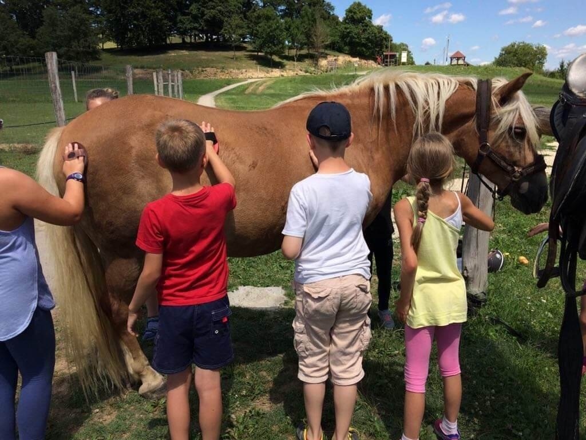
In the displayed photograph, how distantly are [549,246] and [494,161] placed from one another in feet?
3.85

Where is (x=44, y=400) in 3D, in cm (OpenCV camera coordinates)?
(-128, 93, 204)

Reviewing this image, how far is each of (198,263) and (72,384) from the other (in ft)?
5.94

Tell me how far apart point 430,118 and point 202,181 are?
172cm

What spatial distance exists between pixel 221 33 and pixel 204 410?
80611 millimetres

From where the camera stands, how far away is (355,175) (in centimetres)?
212

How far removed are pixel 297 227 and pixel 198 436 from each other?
156cm

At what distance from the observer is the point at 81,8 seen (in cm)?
6706

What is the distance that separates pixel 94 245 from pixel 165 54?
2791 inches

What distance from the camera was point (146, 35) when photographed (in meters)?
70.2

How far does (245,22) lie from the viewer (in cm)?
7375

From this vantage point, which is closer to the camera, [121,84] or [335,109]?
[335,109]

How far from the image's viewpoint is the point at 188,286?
2.04 m

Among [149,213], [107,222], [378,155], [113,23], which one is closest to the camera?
[149,213]

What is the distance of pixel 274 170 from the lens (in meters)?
2.63

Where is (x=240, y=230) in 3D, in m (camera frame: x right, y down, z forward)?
(-0.35, 0.07, 2.62)

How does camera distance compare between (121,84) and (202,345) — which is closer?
(202,345)

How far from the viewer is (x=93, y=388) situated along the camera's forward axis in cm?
283

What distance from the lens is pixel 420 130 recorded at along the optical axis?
2.95m

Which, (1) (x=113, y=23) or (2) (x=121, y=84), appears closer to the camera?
(2) (x=121, y=84)

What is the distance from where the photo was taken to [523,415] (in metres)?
2.61

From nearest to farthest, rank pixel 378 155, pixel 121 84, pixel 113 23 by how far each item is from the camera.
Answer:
pixel 378 155 < pixel 121 84 < pixel 113 23

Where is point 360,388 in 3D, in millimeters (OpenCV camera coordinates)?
(497, 1242, 2930)
